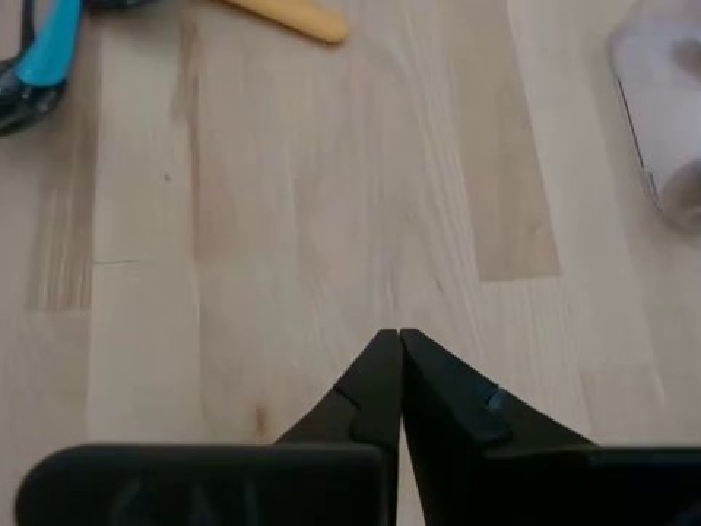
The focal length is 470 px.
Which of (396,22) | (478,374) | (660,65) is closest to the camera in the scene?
(478,374)

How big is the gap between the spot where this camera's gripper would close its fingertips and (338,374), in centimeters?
11.6

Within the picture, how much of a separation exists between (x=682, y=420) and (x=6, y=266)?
13.20 inches

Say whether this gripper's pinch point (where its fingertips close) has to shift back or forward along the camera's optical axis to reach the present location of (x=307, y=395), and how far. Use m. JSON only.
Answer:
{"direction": "forward", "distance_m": 0.105}

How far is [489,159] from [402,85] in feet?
0.212

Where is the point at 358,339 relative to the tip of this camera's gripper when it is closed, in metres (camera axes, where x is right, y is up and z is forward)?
(-0.007, -0.017, 0.116)

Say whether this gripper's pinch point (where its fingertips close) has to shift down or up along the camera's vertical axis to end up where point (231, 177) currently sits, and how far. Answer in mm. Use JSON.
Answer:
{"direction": "up", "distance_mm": 61}

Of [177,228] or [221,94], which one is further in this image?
[221,94]

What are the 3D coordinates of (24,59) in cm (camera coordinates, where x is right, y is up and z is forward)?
(-15.4, 9.6, 22.2)

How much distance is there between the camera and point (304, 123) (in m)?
0.250

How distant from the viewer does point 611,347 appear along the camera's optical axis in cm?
24.7

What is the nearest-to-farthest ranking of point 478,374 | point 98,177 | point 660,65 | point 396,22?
point 478,374 → point 98,177 → point 396,22 → point 660,65

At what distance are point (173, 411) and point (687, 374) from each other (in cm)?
26.0

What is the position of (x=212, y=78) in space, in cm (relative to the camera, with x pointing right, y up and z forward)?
(-7.2, 9.7, 24.8)

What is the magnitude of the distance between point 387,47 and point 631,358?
0.216 meters

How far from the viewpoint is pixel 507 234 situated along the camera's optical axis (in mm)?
254

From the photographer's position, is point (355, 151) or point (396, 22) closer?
point (355, 151)

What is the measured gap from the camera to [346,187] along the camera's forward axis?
0.245 m

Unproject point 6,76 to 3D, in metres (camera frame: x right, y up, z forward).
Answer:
(-0.155, 0.084, 0.212)

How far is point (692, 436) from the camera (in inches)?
9.51

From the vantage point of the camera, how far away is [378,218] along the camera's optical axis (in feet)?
0.798

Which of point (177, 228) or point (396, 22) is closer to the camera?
point (177, 228)

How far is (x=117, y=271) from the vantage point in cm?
21.5

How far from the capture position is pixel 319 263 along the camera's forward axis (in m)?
0.232

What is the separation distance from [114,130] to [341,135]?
11.3 cm

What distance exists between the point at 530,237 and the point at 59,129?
24.5 cm

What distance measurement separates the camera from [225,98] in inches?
9.68
